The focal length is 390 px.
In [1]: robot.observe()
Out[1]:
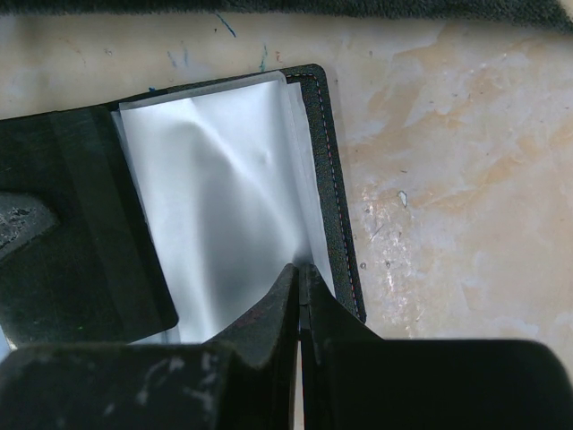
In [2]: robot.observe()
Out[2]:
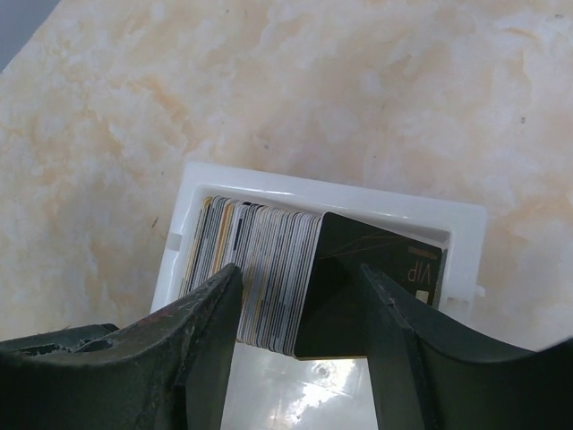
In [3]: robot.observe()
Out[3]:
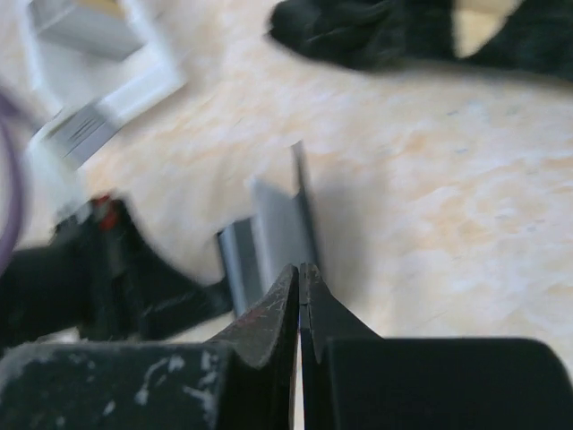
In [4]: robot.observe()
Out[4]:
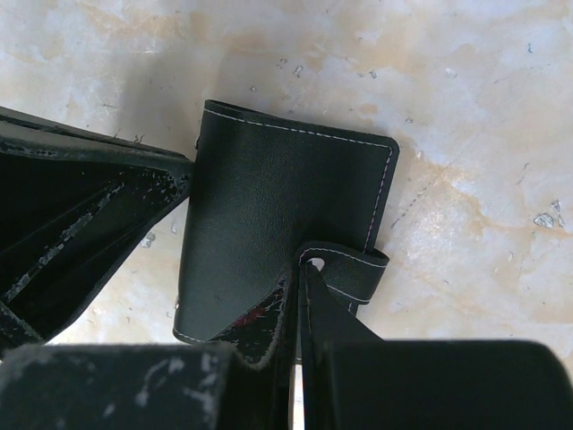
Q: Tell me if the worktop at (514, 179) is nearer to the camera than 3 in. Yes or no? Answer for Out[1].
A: no
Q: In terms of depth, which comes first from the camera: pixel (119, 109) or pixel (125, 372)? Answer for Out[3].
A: pixel (125, 372)
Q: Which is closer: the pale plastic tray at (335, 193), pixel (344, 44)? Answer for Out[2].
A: the pale plastic tray at (335, 193)
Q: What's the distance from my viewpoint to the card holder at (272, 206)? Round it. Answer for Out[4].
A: 6 in
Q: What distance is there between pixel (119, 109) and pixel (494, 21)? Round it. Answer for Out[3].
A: 13 in
